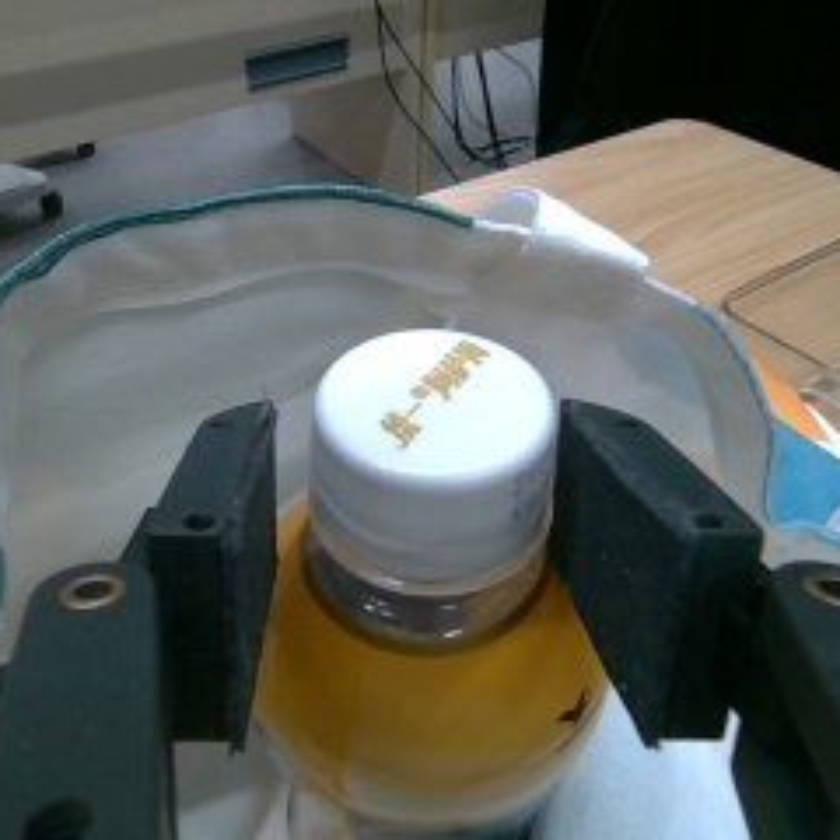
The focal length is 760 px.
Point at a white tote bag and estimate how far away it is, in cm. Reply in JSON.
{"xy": [183, 309], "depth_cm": 15.6}
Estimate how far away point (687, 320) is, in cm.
15.1
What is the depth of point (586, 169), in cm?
52.1
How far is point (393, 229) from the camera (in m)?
0.14
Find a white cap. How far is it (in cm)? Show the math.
Pixel: (435, 411)
Edges: (434, 330), (434, 582)
Size in pixels = 582 - 330 = 252 px
True size: about 2.9 cm
Depth = focal length * true size / size in pixels = 760 * 2.9 / 252 = 8.7 cm
